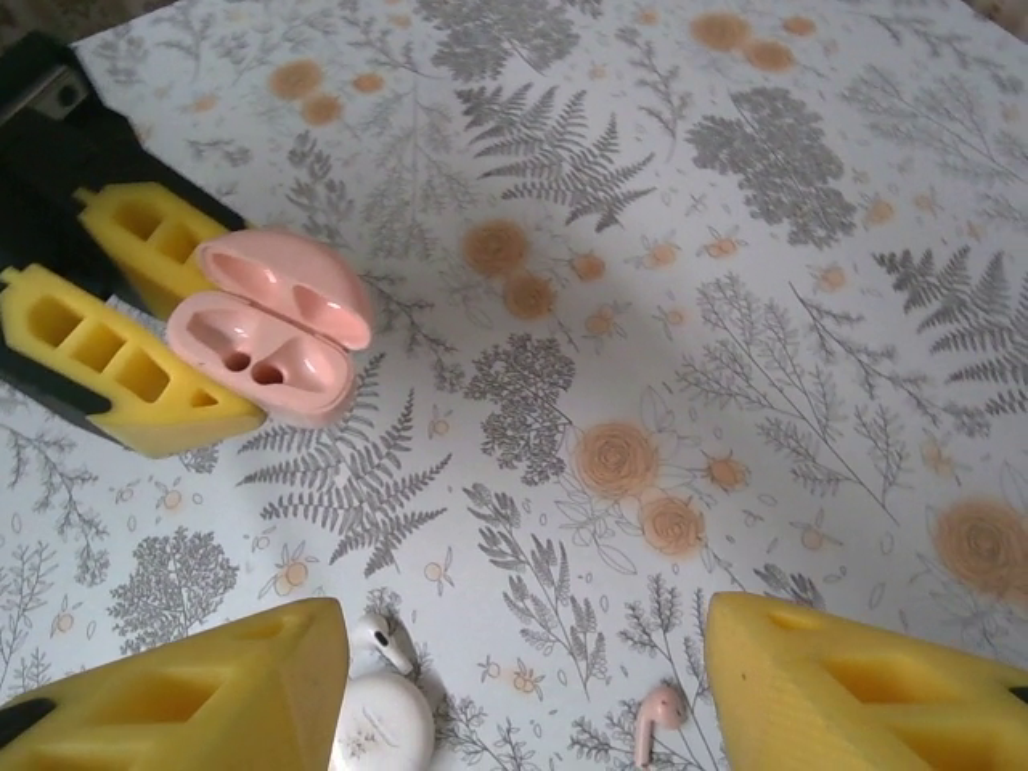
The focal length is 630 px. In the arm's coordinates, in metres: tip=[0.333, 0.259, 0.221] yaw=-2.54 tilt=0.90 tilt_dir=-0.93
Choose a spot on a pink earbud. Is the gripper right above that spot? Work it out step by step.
Pink earbud: at (662, 707)
Where the gripper would land: (547, 670)
Gap right in the image ≈ 0.048 m
Gap up in the image ≈ -0.016 m
Image right, in the arm's axes = (cos(yaw), sin(yaw)) = (cos(-2.54), sin(-2.54)) = (-0.824, -0.566)
Image up, in the arm's axes = (-sin(yaw), cos(yaw)) = (0.566, -0.824)
Move = gap right * image right + gap up * image up = 0.048 * (-0.824, -0.566) + (-0.016) * (0.566, -0.824) = (-0.049, -0.014) m
New position = tip + move = (0.333, 0.259) + (-0.049, -0.014) = (0.284, 0.245) m
Length of the move = sqrt((-0.049)^2 + (-0.014)^2) = 0.051 m
Lined up (within 0.02 m)? 0.051 >= 0.02, so no
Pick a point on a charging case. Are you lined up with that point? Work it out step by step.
Charging case: at (277, 336)
Where the gripper would land: (547, 670)
Gap right in the image ≈ -0.064 m
Gap up in the image ≈ 0.074 m
Image right, in the arm's axes = (cos(yaw), sin(yaw)) = (cos(-2.54), sin(-2.54)) = (-0.824, -0.566)
Image up, in the arm's axes = (-sin(yaw), cos(yaw)) = (0.566, -0.824)
Move = gap right * image right + gap up * image up = -0.064 * (-0.824, -0.566) + 0.074 * (0.566, -0.824) = (0.095, -0.025) m
New position = tip + move = (0.333, 0.259) + (0.095, -0.025) = (0.428, 0.234) m
Length of the move = sqrt(0.095^2 + (-0.025)^2) = 0.098 m
Lined up (within 0.02 m)? 0.098 >= 0.02, so no
